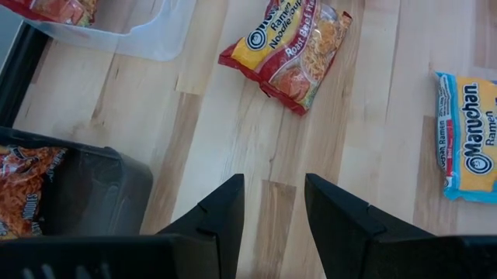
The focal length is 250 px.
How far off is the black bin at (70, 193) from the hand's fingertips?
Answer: 28.8 centimeters.
